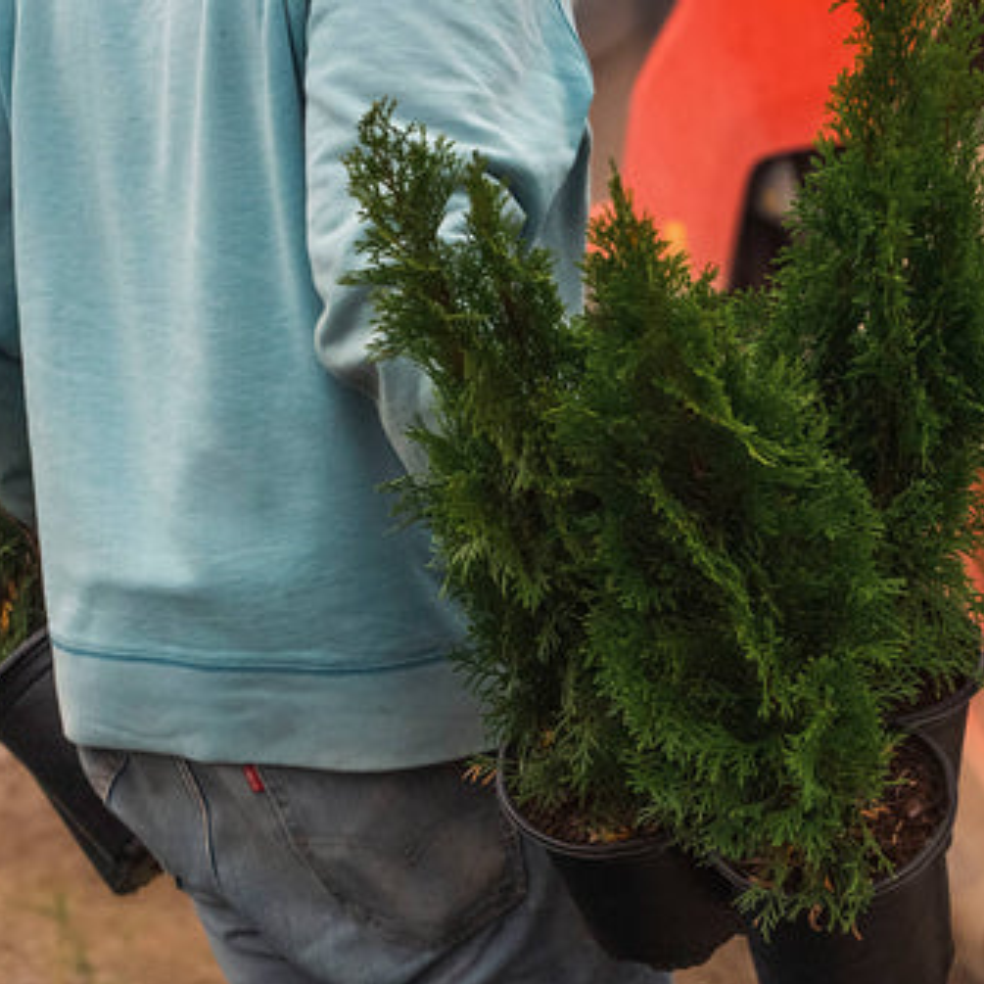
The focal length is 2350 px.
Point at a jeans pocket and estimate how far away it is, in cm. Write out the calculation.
Pixel: (403, 847)
Endpoints: (268, 794), (524, 894)
Apparent size = √((524 − 268)² + (894 − 794)²) = 275 px
Actual size ≈ 20.7 cm
Depth = focal length × actual size ÷ apparent size = 2350 × 20.7 ÷ 275 = 176.9 cm
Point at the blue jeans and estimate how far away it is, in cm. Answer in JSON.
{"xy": [383, 909], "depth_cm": 178.3}
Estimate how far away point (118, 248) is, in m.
1.772
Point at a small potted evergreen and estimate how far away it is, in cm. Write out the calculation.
Pixel: (518, 533)
Endpoints: (383, 104), (641, 961)
Apparent size = √((641 − 383)² + (961 − 104)²) = 895 px
Actual size ≈ 57.3 cm
Depth = focal length × actual size ÷ apparent size = 2350 × 57.3 ÷ 895 = 150.5 cm
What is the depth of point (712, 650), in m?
1.496
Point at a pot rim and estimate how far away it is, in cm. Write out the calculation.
Pixel: (926, 850)
Endpoints: (735, 885), (956, 806)
Apparent size = √((956 − 735)² + (885 − 806)²) = 235 px
Actual size ≈ 16.0 cm
Depth = focal length × actual size ÷ apparent size = 2350 × 16.0 ÷ 235 = 160.0 cm
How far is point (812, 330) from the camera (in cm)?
156.8
